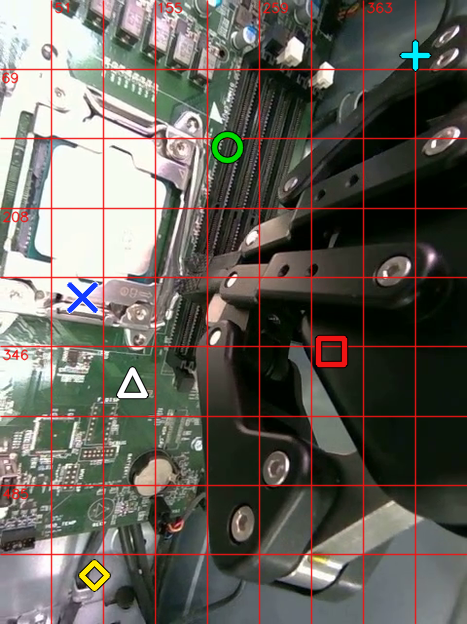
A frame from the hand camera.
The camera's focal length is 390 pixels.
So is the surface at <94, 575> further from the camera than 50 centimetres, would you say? No.
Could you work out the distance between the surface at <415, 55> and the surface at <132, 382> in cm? 15.2
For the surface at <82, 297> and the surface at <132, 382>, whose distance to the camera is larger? surface at <132, 382>
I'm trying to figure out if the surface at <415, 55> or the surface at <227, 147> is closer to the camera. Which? surface at <415, 55>
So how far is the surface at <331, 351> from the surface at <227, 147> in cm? 12.6
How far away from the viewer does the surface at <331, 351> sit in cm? 7.7
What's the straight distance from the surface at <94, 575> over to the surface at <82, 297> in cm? 16.2
